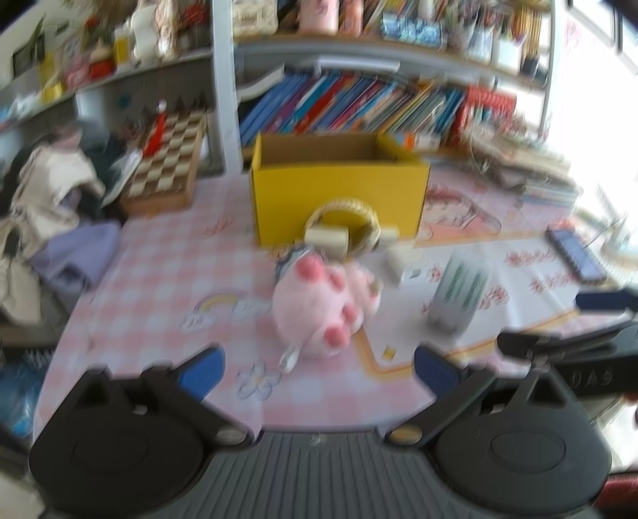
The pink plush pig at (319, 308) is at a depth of 240 mm.
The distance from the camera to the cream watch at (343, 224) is 390 mm.
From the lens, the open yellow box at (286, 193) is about 364 mm away.
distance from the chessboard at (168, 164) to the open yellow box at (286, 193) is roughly 319 mm
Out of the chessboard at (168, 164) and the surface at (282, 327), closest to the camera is the surface at (282, 327).
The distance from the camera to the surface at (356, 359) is 276 mm.
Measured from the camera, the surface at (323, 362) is 272 mm away.
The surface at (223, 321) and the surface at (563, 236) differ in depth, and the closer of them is the surface at (223, 321).
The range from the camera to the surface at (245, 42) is 489 mm.
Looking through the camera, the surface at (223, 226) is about 461 mm away.
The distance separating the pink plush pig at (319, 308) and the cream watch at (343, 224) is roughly 180 mm.
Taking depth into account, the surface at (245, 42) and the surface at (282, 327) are 619 mm apart.
